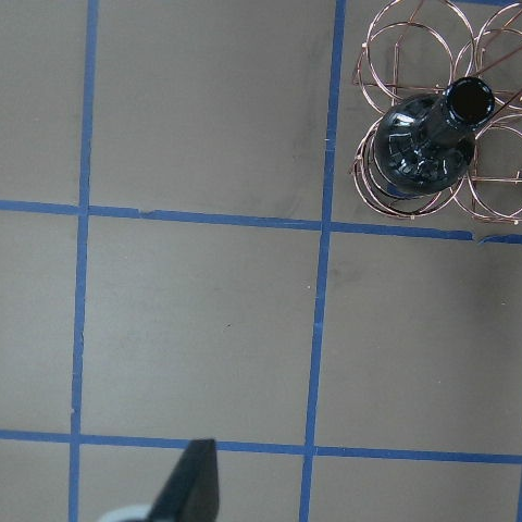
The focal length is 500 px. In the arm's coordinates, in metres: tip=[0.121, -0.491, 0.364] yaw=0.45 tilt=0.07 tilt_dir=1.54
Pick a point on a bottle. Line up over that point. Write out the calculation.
Bottle: at (425, 135)
Spot straight below the gripper: (330, 307)
Error right in the picture ≈ 0.057 m
Error up in the picture ≈ 0.134 m
Picture right, in the arm's axes = (cos(yaw), sin(yaw)) = (cos(0.45), sin(0.45)) = (0.900, 0.435)
Picture up, in the arm's axes = (-sin(yaw), cos(yaw)) = (-0.435, 0.900)
Move = error right × picture right + error up × picture up = 0.057 × (0.900, 0.435) + 0.134 × (-0.435, 0.900) = (-0.007, 0.145) m
Target = tip + move = (0.121, -0.491) + (-0.007, 0.145) = (0.114, -0.346) m
Length of the move = √((-0.007)² + 0.145²) = 0.145 m
Lined up before the move (within 0.02 m)? 0.145 ≥ 0.02, so no
